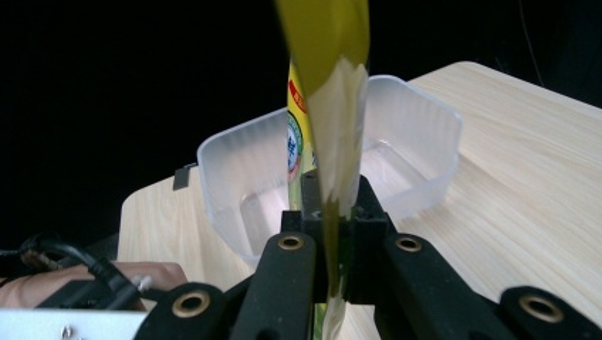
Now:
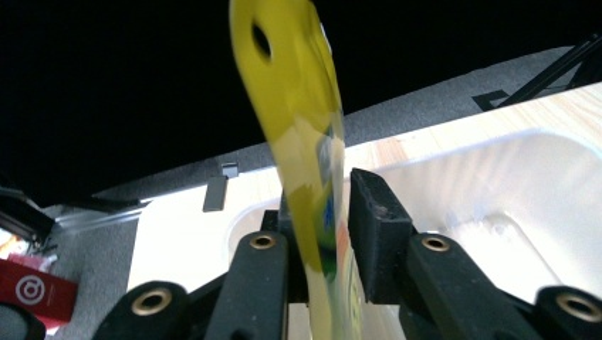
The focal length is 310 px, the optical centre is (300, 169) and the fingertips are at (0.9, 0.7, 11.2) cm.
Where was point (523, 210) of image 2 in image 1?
[394, 137]
